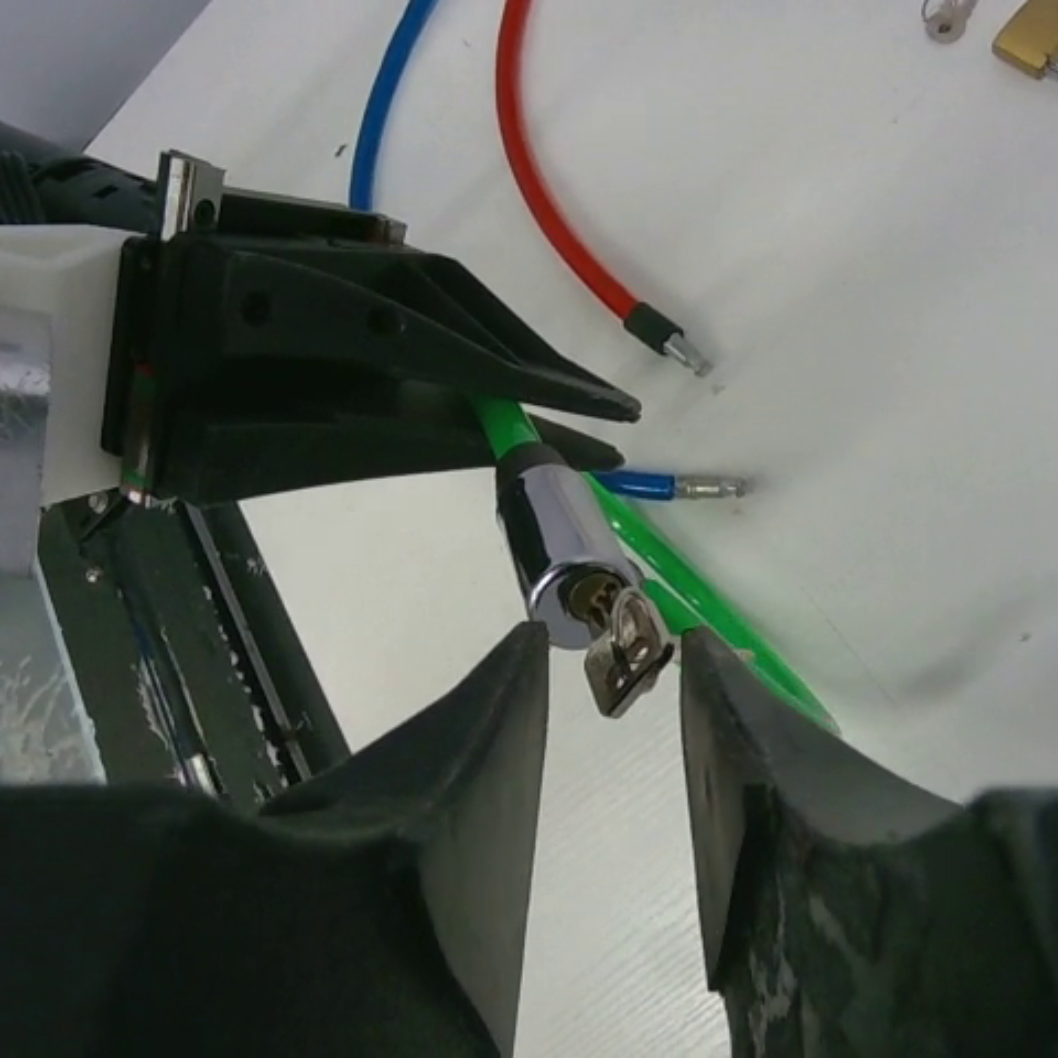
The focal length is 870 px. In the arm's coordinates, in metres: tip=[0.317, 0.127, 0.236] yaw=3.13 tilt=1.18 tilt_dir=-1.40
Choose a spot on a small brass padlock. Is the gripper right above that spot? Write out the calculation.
Small brass padlock: at (1030, 54)
Spot straight below the gripper: (614, 646)
Gap right in the picture ~ 0.099 m
Gap up in the picture ~ 0.275 m
Picture right, in the arm's axes = (cos(yaw), sin(yaw)) = (cos(3.13), sin(3.13)) = (-1.000, 0.012)
Picture up, in the arm's axes = (-sin(yaw), cos(yaw)) = (-0.012, -1.000)
Move = gap right * picture right + gap up * picture up = 0.099 * (-1.000, 0.012) + 0.275 * (-0.012, -1.000) = (-0.102, -0.274) m
Goal = tip + move = (0.317, 0.127) + (-0.102, -0.274) = (0.215, -0.147) m
Length of the move = sqrt((-0.102)**2 + (-0.274)**2) = 0.292 m
Lined up (within 0.02 m)? 0.292 >= 0.02, so no
